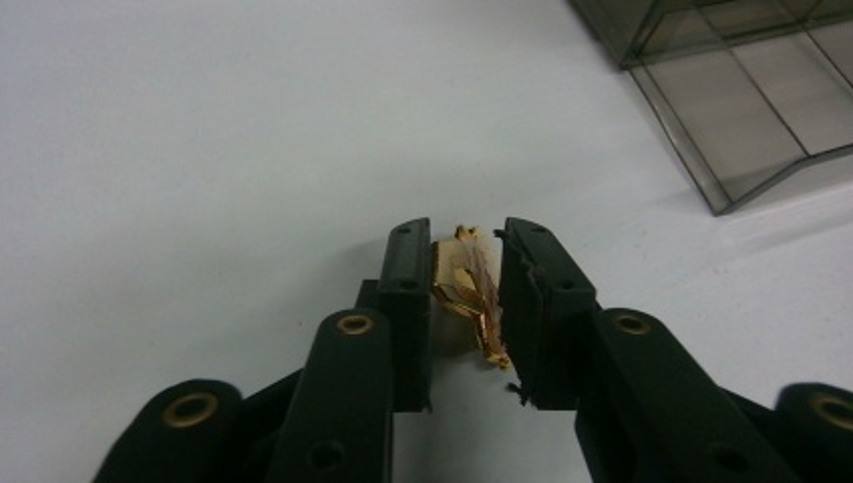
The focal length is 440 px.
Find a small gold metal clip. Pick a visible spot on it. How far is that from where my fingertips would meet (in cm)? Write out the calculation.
Where the fingertips would meet: at (463, 270), depth ~ 11.4 cm
Small gold metal clip: at (463, 286), depth ~ 9.7 cm
Forward = object depth - fingertip depth = 9.7 - 11.4 = -1.7 cm
Right of the fingertips ~ -0.1 cm
Down from the fingertips ~ 0.3 cm
Straight-line distance = sqrt(forward**2 + right**2 + down**2) = sqrt((-1.7)**2 + (-0.1)**2 + 0.3**2) = 1.7 cm
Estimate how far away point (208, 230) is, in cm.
12.8
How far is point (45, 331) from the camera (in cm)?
11.5
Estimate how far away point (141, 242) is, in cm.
12.6
